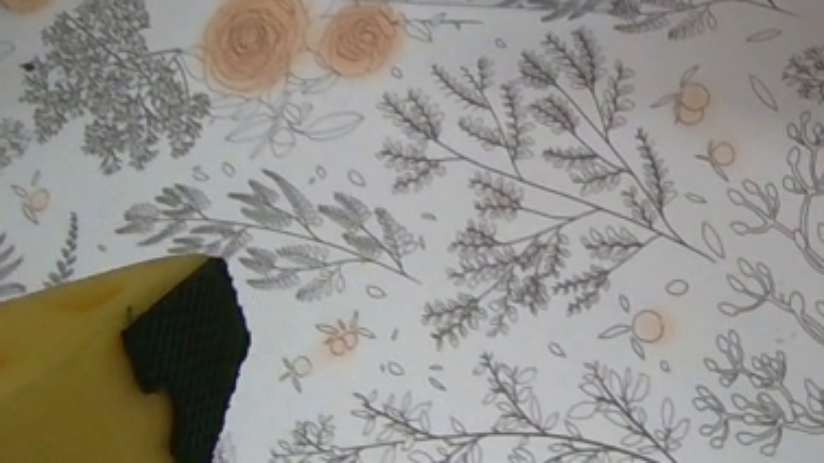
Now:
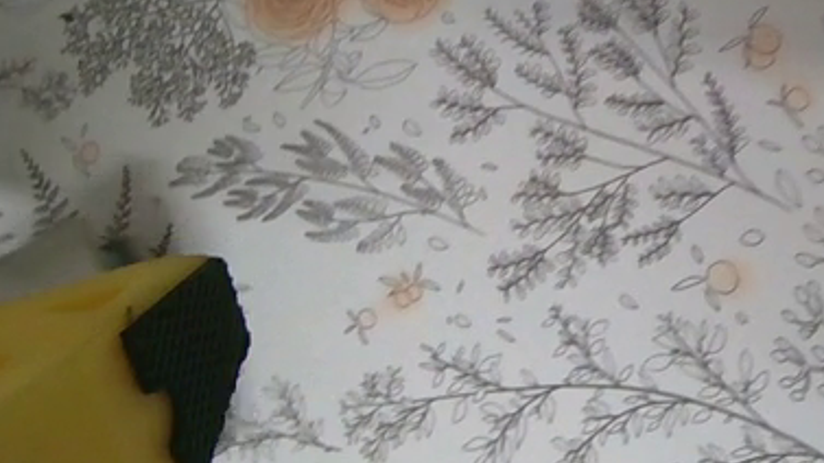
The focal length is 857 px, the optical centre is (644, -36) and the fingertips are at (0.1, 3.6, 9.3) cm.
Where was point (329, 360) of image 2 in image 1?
[262, 408]
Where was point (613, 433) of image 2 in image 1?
out of view
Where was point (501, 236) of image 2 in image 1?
[437, 285]
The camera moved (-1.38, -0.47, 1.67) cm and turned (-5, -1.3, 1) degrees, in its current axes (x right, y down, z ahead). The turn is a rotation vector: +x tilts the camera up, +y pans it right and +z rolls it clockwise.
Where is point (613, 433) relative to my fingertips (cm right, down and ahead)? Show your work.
In image 1: out of view, so can't triangulate
Estimated depth ≈ 23.4 cm
Right of the camera ≈ -0.9 cm
Down from the camera ≈ 13.0 cm
Offset = (right, down, depth) − fingertips = (-0.9, 13.0, 23.4) − (0.1, 3.6, 9.3) = (-1.0, 9.4, 14.1) cm
Between the fingers? no
